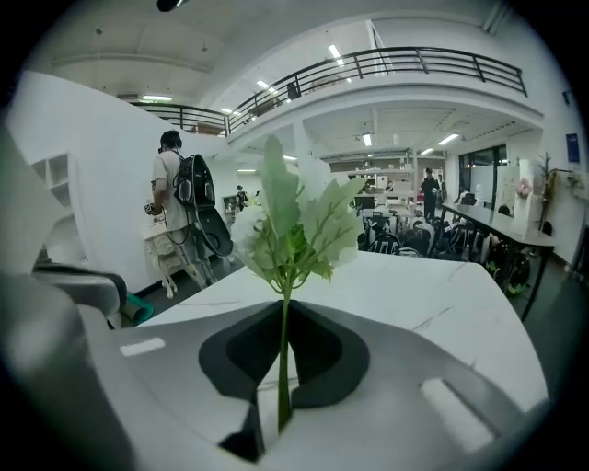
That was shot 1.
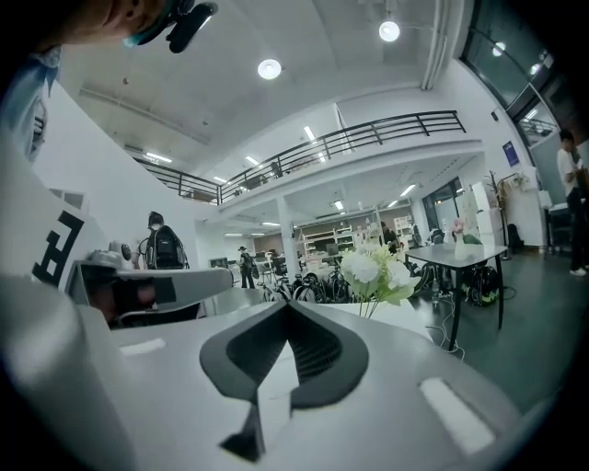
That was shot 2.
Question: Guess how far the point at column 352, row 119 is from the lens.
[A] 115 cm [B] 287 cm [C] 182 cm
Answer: B

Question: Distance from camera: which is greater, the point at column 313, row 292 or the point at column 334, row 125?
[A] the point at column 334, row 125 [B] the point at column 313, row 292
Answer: A

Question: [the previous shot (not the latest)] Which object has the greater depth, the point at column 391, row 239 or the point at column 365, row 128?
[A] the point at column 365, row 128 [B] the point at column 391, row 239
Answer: A

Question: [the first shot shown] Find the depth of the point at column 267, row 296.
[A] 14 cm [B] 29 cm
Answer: B

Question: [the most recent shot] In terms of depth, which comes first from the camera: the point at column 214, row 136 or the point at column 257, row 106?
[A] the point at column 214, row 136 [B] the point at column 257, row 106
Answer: B

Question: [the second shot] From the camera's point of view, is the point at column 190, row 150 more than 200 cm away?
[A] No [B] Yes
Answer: B

